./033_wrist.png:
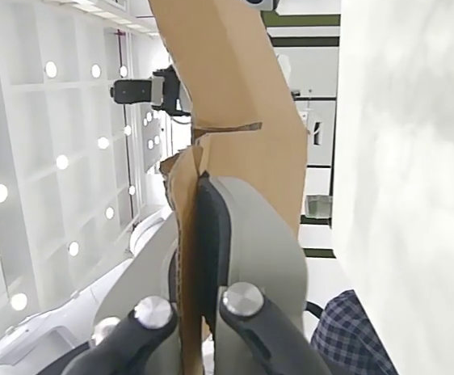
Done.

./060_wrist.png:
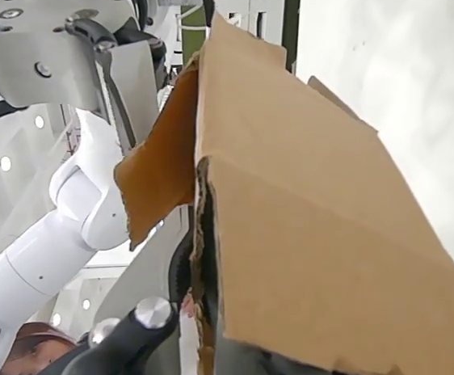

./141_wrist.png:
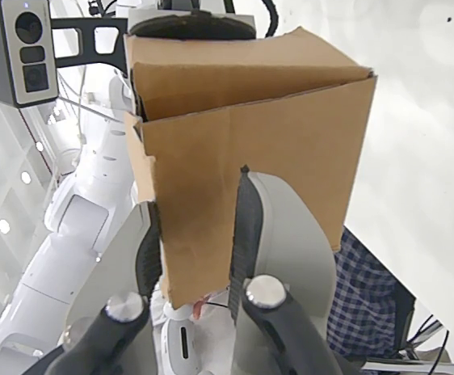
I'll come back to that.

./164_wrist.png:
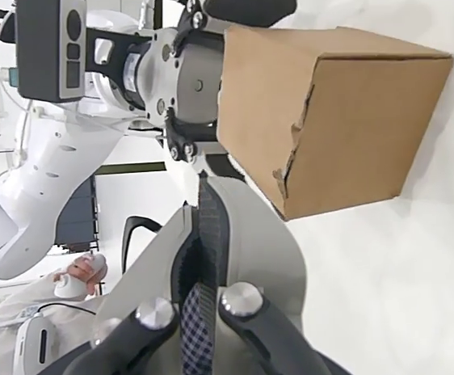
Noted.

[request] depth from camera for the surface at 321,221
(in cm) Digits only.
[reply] 30.4
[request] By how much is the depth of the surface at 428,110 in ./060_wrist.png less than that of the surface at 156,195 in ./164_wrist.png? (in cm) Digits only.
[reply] 306.6
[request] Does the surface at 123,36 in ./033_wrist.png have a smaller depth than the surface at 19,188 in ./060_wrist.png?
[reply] no
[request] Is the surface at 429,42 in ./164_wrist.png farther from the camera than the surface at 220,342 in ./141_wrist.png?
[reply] no
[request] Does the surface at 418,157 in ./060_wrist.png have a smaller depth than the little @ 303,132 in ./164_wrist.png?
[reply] no
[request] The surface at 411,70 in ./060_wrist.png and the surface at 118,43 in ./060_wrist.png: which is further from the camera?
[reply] surface at 411,70 in ./060_wrist.png
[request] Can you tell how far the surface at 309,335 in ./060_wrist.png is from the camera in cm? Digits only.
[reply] 7.4
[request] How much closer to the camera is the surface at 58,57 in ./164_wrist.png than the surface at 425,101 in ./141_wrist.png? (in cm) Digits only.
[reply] 4.0
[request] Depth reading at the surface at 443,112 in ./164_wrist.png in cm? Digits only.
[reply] 19.4
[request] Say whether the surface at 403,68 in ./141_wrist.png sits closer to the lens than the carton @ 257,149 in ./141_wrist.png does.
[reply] no
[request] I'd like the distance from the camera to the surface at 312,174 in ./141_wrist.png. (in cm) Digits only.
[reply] 15.6
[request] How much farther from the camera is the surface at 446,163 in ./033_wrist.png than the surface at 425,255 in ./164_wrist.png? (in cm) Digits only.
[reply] 12.1
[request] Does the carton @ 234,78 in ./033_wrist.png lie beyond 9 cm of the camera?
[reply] yes
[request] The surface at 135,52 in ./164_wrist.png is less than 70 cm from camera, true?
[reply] yes
